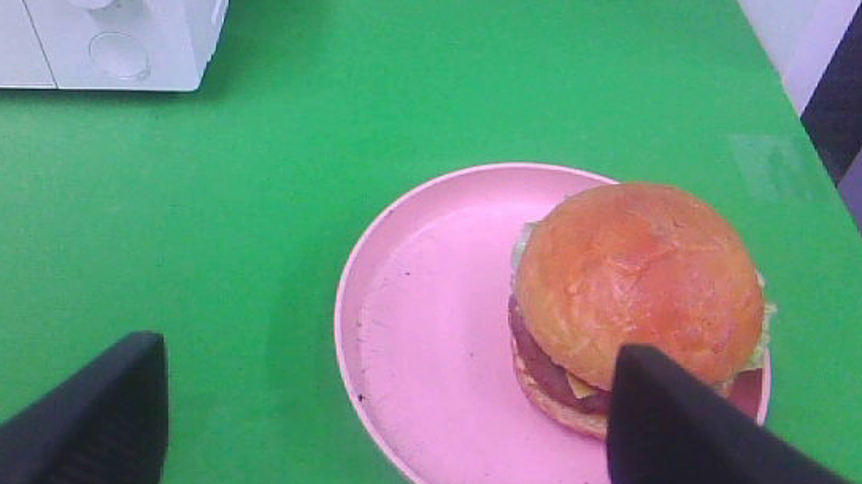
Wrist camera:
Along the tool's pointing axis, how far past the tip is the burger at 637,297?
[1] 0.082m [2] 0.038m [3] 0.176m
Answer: 3
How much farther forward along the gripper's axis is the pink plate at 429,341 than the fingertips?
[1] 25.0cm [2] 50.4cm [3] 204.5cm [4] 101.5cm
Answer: 1
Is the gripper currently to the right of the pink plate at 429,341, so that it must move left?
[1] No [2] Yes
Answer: 1
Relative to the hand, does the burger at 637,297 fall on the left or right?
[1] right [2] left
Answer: 1
